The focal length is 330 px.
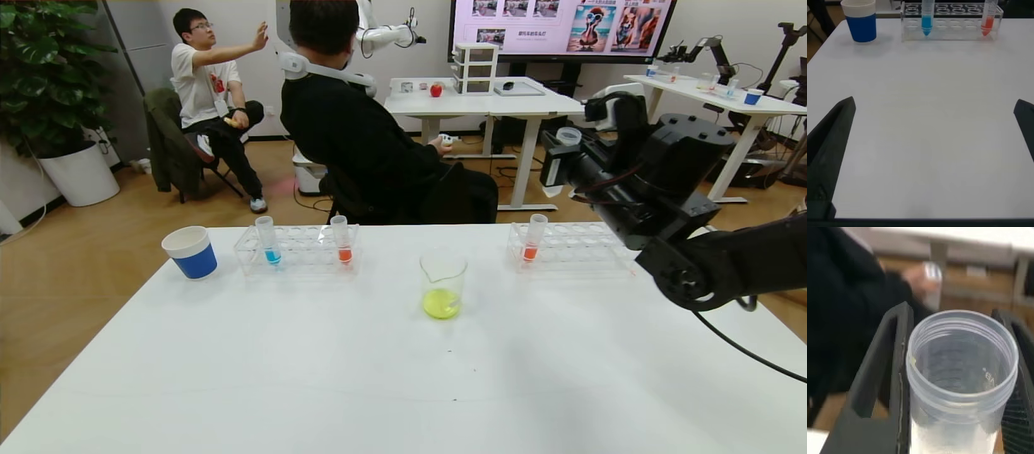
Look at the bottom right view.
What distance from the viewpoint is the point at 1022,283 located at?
2.50 metres

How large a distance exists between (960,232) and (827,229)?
0.84 meters

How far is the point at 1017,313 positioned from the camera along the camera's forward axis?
95.14 inches

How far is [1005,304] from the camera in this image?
2.55 metres

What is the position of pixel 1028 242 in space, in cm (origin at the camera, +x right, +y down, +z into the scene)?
(45.0, -40.7, 137.4)

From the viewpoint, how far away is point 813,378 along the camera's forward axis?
86.7cm

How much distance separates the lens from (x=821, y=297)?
2.255 ft

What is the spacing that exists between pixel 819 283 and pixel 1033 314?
2.03 metres

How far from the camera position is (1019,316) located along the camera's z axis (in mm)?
2387

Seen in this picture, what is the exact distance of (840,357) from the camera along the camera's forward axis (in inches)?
32.15

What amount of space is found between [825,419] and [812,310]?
83.0 centimetres

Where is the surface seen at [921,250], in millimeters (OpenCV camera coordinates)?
(10, -852, 3128)

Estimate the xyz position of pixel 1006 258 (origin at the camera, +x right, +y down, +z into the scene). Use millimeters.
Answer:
(831, -792, 3184)

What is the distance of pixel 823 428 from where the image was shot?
135.1cm

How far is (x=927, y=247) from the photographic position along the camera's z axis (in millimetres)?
3104
